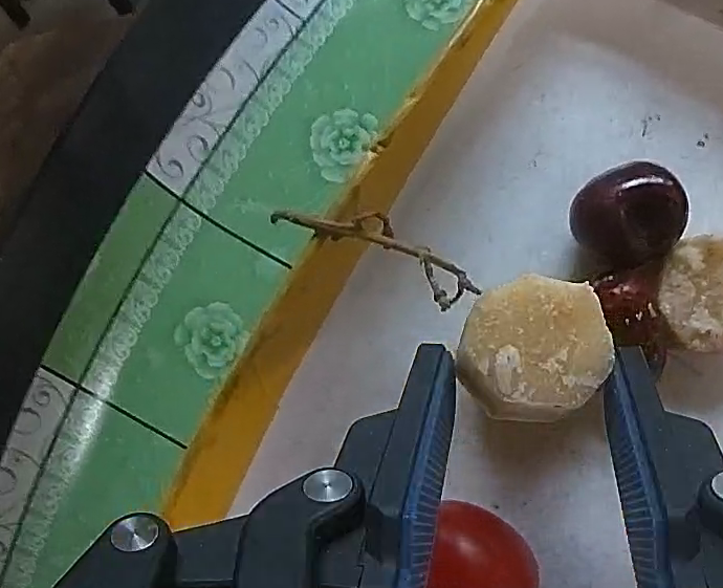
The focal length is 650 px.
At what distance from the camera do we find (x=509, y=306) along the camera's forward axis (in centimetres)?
11.6

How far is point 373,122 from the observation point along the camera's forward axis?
18.7 cm

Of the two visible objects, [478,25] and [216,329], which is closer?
[478,25]

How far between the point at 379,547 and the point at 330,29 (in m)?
0.162

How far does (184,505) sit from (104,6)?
1425mm

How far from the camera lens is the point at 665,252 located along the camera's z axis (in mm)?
146

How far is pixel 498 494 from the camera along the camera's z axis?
0.156m

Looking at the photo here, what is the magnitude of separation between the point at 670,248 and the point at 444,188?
2.53 inches

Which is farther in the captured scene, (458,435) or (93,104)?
(93,104)

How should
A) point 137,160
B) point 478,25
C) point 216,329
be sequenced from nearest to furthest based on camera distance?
point 478,25 < point 216,329 < point 137,160

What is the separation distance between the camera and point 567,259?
6.56 inches

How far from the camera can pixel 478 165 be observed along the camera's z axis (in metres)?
0.178

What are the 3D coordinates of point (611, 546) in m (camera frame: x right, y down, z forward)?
(0.059, 0.066, 0.146)

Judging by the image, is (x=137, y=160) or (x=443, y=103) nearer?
(x=443, y=103)

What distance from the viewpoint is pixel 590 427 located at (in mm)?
155

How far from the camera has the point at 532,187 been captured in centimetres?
17.3

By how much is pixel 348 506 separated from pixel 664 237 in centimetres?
10.5

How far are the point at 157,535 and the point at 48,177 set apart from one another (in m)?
0.178

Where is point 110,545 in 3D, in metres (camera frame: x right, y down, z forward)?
(-0.034, 0.033, 0.076)

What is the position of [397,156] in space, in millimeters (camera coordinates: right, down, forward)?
(8, -33, 155)

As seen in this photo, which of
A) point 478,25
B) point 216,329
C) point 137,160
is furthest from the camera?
point 137,160

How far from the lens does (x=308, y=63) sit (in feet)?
0.624

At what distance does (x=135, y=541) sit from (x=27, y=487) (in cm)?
10.1
